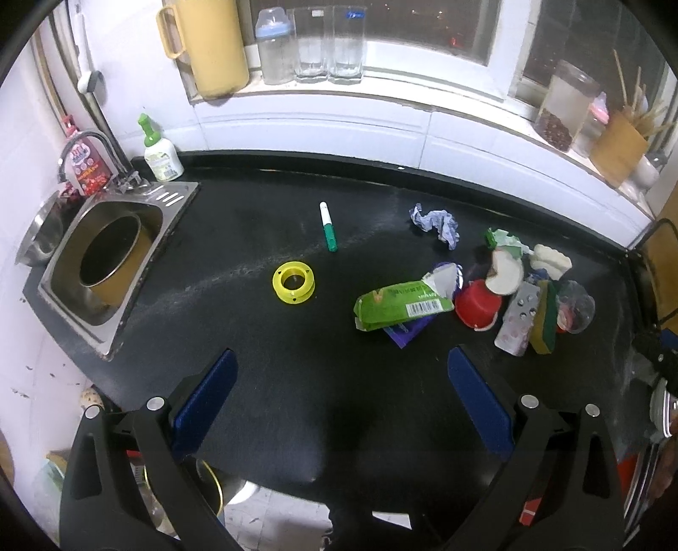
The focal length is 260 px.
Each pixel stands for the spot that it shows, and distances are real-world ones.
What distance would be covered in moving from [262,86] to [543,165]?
522 millimetres

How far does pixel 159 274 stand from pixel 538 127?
0.71m

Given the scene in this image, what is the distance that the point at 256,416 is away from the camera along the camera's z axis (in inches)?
10.85

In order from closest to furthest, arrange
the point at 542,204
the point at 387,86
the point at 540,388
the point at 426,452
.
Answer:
the point at 426,452 → the point at 540,388 → the point at 387,86 → the point at 542,204

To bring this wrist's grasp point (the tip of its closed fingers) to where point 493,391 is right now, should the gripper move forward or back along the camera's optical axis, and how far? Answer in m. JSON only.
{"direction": "back", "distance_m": 0.057}

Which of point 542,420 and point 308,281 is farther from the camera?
point 308,281

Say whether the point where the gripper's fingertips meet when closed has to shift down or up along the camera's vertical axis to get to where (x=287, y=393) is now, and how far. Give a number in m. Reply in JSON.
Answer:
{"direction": "down", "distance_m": 0.109}

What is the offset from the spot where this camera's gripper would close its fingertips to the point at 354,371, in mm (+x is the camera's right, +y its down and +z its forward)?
(18, 84, 176)

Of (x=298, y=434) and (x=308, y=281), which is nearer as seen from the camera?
(x=298, y=434)

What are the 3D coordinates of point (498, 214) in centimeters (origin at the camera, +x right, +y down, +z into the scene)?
(31.4, -12.1, 44.1)

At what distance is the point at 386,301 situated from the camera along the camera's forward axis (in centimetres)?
30.0

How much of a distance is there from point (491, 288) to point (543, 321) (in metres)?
0.11

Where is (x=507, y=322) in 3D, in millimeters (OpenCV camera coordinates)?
(241, 67, 315)

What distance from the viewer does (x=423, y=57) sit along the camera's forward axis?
0.31 metres

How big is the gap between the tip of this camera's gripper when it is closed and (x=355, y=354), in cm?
19.9

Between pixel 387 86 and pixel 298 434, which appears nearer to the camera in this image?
pixel 298 434

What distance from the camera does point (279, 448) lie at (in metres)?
0.26

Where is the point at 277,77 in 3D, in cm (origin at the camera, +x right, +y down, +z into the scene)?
(-11.0, -34.8, 35.2)

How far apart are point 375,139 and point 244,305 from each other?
34.3 cm

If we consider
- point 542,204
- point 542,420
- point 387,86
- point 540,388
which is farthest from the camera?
point 542,204

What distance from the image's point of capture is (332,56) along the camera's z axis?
0.34 metres

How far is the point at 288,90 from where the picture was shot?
1.139ft

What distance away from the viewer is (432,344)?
0.32 m

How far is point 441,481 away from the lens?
0.755 ft

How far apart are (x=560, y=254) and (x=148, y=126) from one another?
33.46 inches

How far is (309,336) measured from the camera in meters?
0.33

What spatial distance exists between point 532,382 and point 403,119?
0.46 metres
